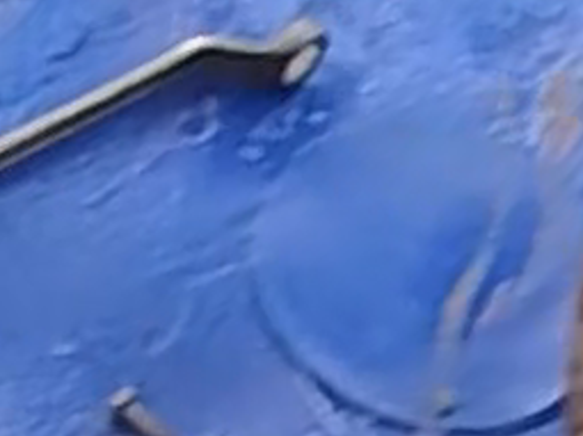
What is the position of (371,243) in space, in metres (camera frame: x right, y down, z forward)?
(0.036, 0.012, 0.776)

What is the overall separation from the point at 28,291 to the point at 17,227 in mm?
31

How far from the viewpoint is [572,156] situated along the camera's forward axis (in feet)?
2.701

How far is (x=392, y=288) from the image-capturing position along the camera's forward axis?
75.9cm

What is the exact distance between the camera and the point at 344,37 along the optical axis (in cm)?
83.9

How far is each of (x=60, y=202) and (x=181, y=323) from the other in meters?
0.079

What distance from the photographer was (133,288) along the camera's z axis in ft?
2.427

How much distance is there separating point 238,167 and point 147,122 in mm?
48

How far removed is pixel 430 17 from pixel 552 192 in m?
0.115

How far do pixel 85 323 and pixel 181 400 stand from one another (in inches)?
2.14

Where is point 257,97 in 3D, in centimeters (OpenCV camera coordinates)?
(-1.6, -5.8, 80.4)

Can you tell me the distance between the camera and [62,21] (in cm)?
81.1

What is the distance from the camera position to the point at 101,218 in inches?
29.68

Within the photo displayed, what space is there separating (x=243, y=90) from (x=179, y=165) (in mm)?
53

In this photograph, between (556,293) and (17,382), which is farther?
(556,293)

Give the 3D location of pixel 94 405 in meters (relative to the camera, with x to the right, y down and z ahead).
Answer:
(-0.083, 0.080, 0.705)

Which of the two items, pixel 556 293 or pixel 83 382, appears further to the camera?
pixel 556 293

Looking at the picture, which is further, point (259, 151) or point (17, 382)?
point (259, 151)

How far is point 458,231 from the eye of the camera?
783 millimetres

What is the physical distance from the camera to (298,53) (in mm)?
797

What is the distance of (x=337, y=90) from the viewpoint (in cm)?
82.5
